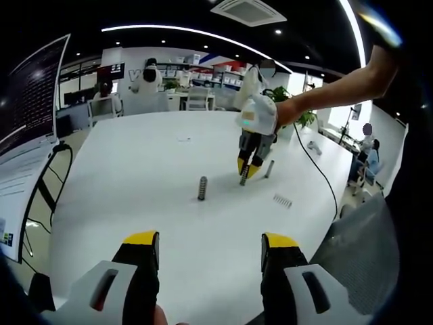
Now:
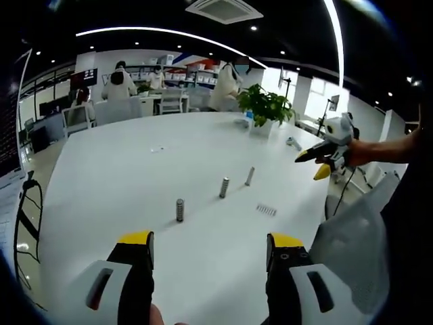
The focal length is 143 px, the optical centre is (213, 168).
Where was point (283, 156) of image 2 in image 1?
[304, 156]
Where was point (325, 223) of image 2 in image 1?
[338, 221]
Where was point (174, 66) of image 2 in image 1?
[201, 65]
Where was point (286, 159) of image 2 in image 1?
[306, 160]
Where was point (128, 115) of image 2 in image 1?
[155, 108]
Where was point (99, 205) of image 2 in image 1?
[123, 180]
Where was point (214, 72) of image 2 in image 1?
[241, 74]
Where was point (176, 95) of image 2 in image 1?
[202, 94]
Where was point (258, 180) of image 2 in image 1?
[277, 174]
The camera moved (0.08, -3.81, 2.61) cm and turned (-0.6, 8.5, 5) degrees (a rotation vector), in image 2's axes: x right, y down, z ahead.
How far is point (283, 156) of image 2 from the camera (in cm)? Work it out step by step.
Same point in image 1: (304, 156)
Lens distortion: too large to triangulate
Estimated depth ~ 66.6 cm
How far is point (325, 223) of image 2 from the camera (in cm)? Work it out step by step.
Same point in image 1: (338, 221)
Lens distortion: too large to triangulate
Estimated depth ~ 28.3 cm
